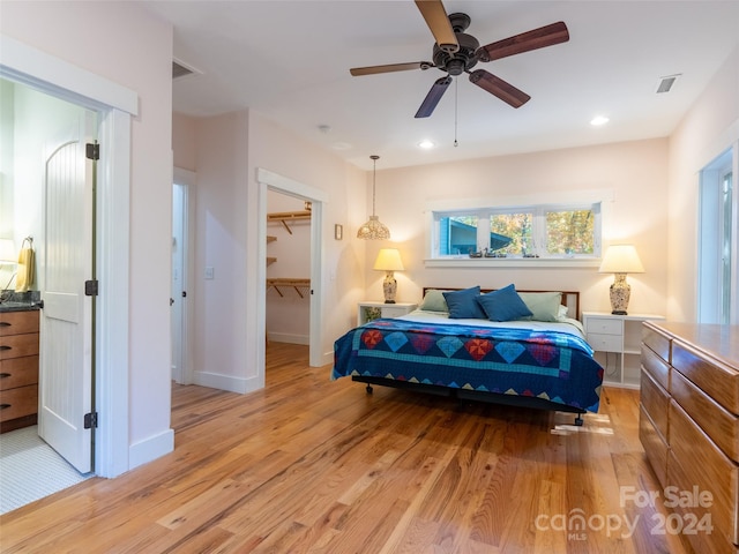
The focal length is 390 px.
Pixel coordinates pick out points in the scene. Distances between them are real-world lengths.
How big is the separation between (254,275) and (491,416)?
244cm

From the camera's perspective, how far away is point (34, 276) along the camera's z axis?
2.91 m

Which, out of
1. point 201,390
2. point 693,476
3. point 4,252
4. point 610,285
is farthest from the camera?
point 610,285

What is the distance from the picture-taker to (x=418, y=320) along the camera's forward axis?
3928 millimetres

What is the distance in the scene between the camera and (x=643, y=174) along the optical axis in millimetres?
4223

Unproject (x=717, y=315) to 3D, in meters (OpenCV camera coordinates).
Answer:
(2.73, 0.30, 3.05)

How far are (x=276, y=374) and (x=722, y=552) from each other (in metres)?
3.79

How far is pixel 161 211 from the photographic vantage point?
2.37m

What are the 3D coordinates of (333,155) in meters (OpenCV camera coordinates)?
(-0.46, -1.52, 4.87)

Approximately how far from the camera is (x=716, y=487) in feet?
4.33

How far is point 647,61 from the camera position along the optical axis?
8.88 feet

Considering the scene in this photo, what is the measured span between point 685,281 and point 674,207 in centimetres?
84

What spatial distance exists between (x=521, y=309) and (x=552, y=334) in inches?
40.1

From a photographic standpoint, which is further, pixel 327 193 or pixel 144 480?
pixel 327 193

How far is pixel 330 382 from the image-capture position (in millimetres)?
4062

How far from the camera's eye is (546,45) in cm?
197

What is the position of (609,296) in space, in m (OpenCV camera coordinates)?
(2.67, 0.21, 4.34)

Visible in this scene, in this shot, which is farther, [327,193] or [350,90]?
[327,193]

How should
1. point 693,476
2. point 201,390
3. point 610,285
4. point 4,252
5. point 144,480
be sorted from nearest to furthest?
1. point 693,476
2. point 144,480
3. point 4,252
4. point 201,390
5. point 610,285

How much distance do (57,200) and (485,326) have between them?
11.1 feet

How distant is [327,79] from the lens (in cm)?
302

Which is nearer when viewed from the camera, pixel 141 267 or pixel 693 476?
pixel 693 476

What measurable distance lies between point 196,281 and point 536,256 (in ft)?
12.7
